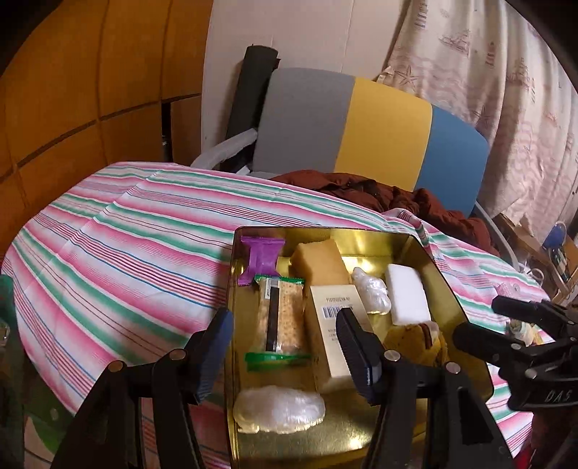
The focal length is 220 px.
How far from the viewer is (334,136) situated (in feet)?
2.543

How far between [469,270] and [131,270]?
0.580 m

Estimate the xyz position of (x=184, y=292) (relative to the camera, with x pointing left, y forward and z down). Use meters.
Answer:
(0.115, 0.233, 0.048)

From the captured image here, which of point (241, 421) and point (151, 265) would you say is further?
point (151, 265)

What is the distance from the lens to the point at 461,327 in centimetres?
18.6

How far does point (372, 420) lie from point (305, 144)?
89.1 centimetres

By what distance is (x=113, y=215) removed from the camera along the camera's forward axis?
1.044ft

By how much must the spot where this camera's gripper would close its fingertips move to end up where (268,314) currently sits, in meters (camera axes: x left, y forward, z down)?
(0.015, 0.070, 0.024)

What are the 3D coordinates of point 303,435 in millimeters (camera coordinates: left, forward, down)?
(-16, 138, 155)

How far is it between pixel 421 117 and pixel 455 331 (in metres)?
0.852

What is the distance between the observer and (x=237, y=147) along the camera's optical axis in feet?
2.345

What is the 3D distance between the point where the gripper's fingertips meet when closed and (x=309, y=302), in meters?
0.071

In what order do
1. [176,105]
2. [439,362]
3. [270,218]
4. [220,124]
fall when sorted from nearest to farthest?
1. [439,362]
2. [270,218]
3. [176,105]
4. [220,124]

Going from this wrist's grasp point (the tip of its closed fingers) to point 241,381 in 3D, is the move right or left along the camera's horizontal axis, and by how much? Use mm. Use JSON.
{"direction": "left", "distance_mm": 38}

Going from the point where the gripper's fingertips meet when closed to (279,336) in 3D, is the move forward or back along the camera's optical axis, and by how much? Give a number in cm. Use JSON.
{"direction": "forward", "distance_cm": 5.4}

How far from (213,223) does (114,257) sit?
16.5cm

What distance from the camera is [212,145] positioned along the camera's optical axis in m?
1.193

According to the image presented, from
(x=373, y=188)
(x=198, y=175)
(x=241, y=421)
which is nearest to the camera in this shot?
(x=241, y=421)

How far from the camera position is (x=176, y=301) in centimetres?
22.3

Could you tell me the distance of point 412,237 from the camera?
0.288 metres

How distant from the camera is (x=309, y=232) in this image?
0.277 meters

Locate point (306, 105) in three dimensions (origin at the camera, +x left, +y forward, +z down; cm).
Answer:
(-8.9, 74.6, -58.0)

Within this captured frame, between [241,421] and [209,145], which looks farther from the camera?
[209,145]

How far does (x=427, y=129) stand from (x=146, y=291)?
40.06 inches

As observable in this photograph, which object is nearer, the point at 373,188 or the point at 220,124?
the point at 373,188

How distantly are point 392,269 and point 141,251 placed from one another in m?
0.348

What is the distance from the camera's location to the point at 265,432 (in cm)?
13.7
